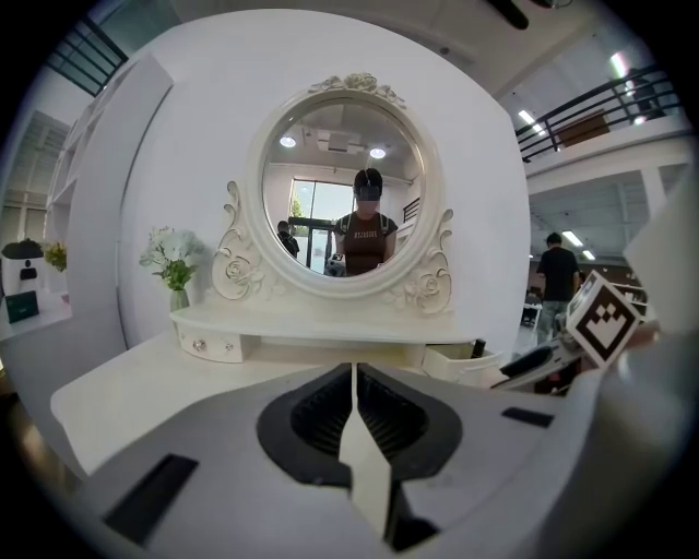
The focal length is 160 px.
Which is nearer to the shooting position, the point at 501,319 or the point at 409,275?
the point at 409,275

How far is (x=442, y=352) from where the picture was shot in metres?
0.341

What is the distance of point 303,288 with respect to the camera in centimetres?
38.1

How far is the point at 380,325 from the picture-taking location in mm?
376

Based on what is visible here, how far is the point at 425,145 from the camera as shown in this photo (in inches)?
14.81

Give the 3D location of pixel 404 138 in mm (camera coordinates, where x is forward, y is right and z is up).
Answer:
(401, 163, 442)

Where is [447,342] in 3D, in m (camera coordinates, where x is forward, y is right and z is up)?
(0.309, 0.203, -0.132)

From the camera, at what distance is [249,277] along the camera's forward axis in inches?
14.43

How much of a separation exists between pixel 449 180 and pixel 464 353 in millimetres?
539

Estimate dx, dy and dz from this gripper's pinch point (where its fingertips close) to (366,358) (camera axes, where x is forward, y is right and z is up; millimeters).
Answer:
(270, 28, -139)

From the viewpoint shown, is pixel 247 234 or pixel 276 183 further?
pixel 276 183

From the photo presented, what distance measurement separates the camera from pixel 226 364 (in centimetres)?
26.9

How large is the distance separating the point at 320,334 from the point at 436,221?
40.3cm

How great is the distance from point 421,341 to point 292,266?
32.9 cm

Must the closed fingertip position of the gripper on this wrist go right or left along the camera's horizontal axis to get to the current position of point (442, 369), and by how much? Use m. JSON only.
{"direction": "right", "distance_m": 0.160}

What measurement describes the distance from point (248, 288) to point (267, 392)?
0.377 m

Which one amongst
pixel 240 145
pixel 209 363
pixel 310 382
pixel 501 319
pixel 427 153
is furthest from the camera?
pixel 501 319

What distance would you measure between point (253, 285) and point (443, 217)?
535mm

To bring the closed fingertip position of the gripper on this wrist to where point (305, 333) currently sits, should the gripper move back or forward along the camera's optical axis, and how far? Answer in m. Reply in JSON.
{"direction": "forward", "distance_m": 0.183}

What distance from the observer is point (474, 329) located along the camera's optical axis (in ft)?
1.752

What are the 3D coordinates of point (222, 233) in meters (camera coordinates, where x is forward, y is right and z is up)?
(0.346, -0.328, 0.121)

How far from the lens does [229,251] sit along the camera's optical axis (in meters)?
0.353

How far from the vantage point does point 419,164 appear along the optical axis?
0.409 m

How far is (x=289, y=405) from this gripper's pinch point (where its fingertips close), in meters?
0.064

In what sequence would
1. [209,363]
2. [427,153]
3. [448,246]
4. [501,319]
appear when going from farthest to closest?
[501,319] > [448,246] > [427,153] > [209,363]

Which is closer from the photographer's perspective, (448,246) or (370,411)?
(370,411)

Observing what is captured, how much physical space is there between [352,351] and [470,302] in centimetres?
45.7
